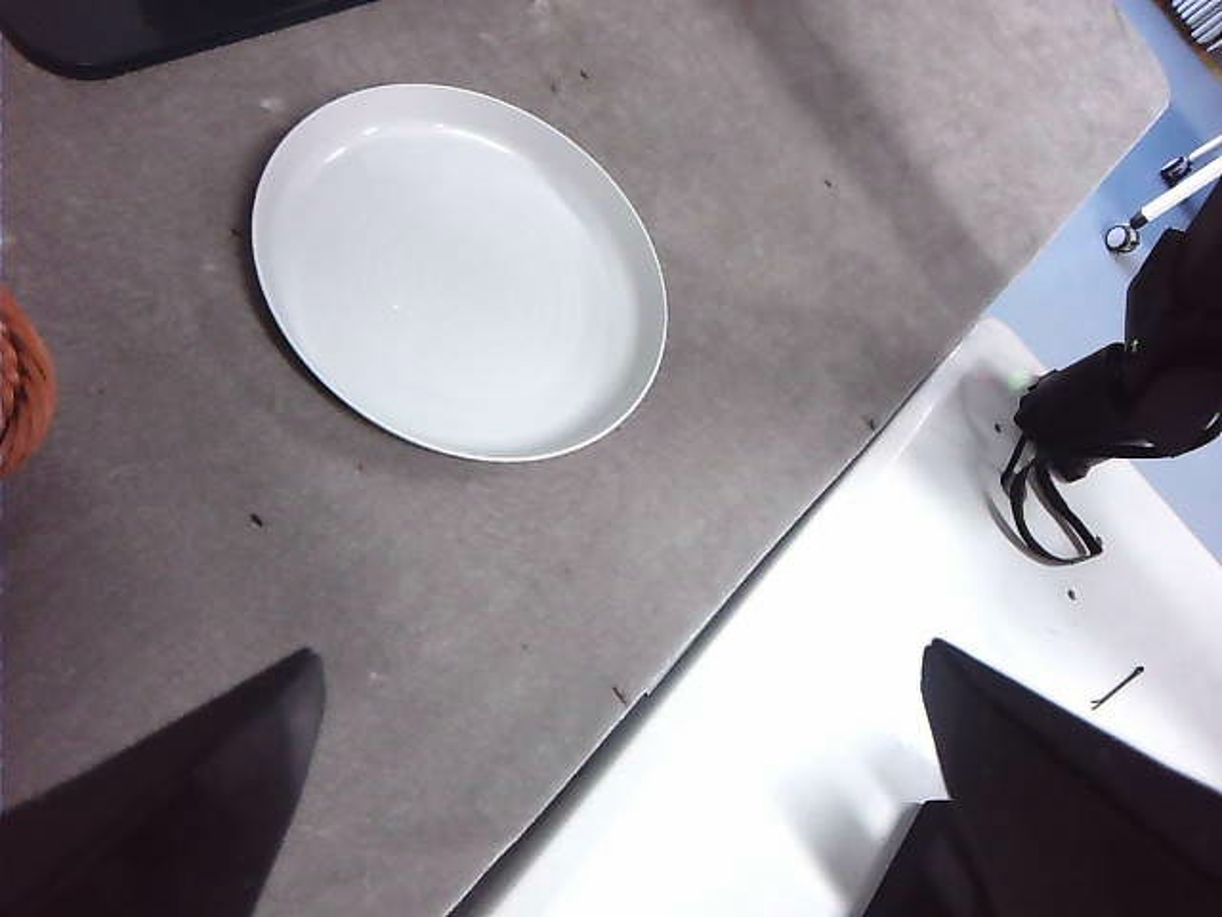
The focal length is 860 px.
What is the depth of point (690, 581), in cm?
39.8
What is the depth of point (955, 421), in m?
0.522
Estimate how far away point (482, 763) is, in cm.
33.0
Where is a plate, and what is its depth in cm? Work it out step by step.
Pixel: (459, 266)
Opposite edges: (276, 150), (644, 396)
Size in pixels = √((644 - 276)² + (396 - 150)²) = 443 px
Actual size ≈ 18.7 cm
Distance = focal length · actual size / size in pixels = 860 · 18.7 / 443 = 36.3 cm
